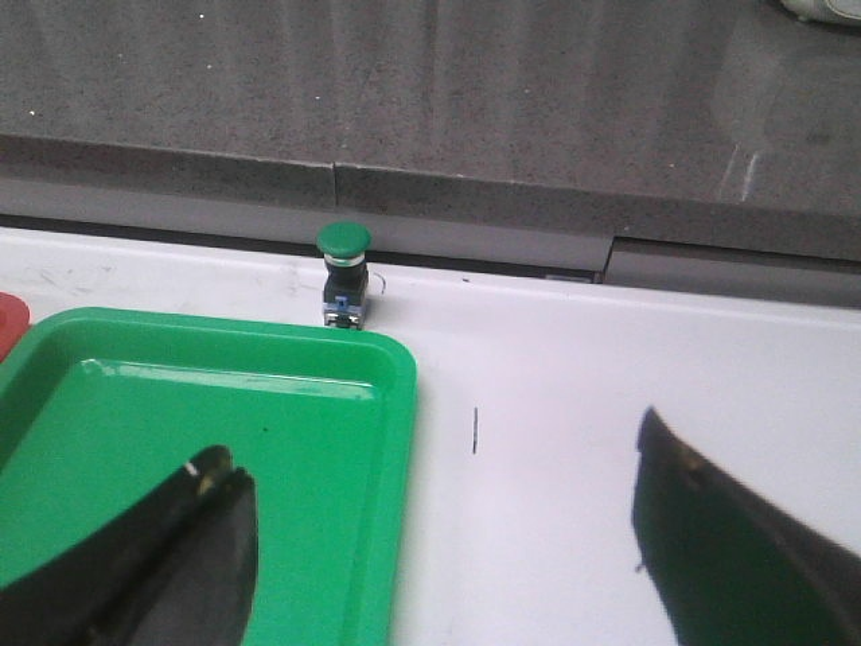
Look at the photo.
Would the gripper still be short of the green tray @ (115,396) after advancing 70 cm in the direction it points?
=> no
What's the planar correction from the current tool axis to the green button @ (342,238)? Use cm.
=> left 6.5 cm, down 4.8 cm
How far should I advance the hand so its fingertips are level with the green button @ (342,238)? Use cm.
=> approx. 35.8 cm
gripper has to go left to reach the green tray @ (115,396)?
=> yes
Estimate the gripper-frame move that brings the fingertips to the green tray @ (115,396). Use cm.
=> left 21.2 cm, down 14.0 cm, forward 29.5 cm
